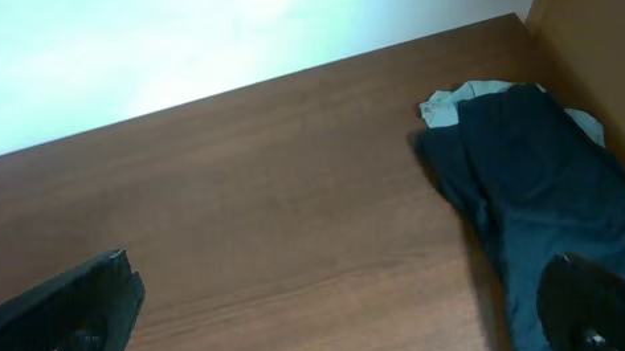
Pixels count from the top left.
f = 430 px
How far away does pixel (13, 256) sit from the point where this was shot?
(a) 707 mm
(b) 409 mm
(a) 707 mm
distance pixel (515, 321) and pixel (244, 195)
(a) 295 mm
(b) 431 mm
(b) 431 mm
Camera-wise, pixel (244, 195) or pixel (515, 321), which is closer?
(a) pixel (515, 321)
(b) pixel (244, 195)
(a) pixel (515, 321)
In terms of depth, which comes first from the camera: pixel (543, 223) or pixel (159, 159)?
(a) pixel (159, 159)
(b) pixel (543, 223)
(b) pixel (543, 223)
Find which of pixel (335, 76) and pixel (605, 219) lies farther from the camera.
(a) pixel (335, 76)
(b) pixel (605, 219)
(a) pixel (335, 76)
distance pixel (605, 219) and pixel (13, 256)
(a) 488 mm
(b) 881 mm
(b) 881 mm
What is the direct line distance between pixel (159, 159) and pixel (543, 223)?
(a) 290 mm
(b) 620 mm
(b) 620 mm
